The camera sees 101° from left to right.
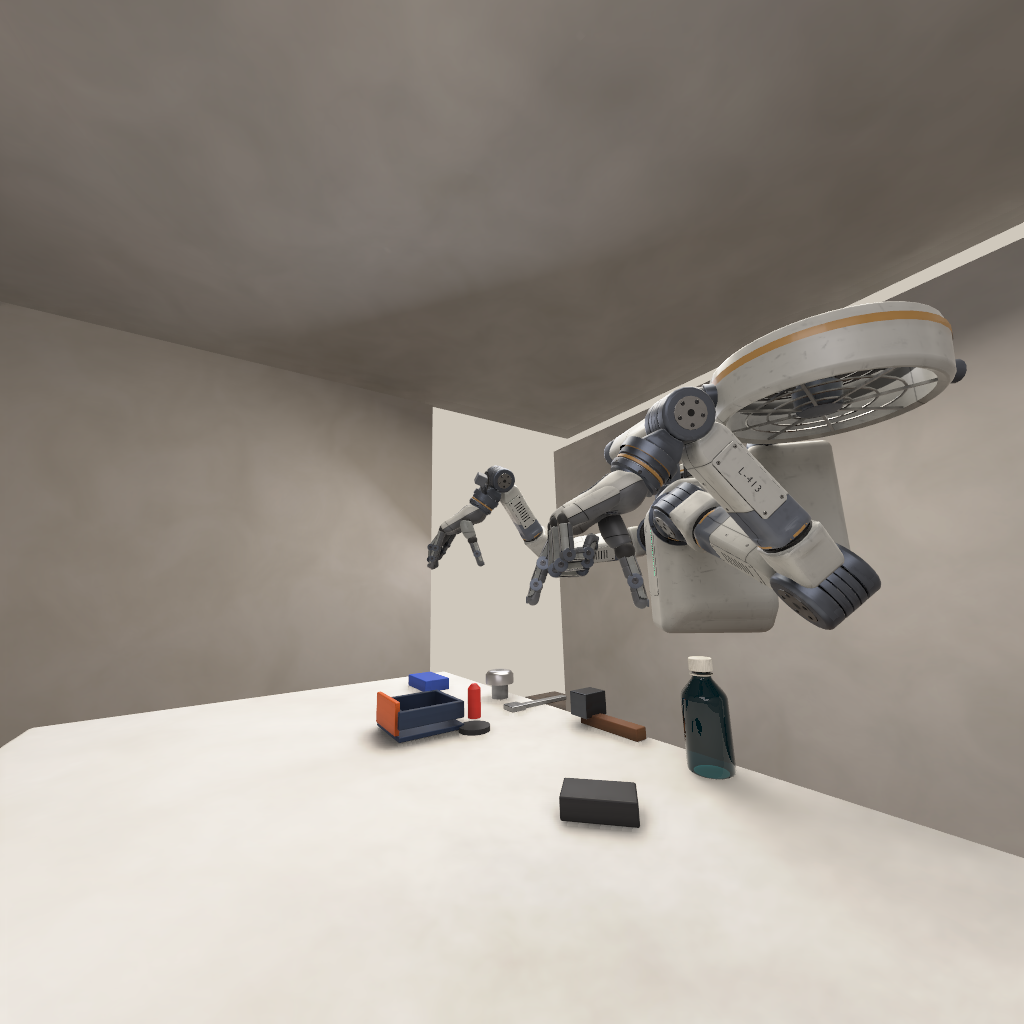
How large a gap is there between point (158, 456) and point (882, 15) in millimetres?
2951

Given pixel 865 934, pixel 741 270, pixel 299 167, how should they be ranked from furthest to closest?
pixel 741 270 > pixel 299 167 > pixel 865 934

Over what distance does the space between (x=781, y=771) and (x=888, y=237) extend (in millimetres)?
2362

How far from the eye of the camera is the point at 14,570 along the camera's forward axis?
170.3cm

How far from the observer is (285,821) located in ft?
1.375

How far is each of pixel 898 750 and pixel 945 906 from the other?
1.967 meters

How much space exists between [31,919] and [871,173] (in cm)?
238.0

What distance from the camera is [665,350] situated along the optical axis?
241.6 cm

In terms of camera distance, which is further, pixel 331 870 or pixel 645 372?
pixel 645 372

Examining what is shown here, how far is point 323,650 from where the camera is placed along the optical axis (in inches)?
89.63

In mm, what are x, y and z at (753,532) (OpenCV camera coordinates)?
(270, 23, 467)

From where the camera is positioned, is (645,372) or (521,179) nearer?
(521,179)

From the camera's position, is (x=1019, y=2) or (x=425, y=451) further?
(x=425, y=451)

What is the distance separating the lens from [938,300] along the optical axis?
1673mm

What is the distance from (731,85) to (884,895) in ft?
5.609

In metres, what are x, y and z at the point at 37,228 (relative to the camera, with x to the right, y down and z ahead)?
(-1.730, -1.034, 1.526)

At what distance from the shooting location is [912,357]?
0.484m

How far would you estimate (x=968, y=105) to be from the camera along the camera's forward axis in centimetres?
121.3

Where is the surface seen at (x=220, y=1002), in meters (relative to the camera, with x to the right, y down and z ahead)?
(-0.161, 0.272, 0.232)

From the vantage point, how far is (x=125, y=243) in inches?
62.98

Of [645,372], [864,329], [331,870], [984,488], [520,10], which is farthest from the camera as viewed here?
[645,372]

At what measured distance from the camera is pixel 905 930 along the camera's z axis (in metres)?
0.267

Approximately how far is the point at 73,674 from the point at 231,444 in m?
1.183
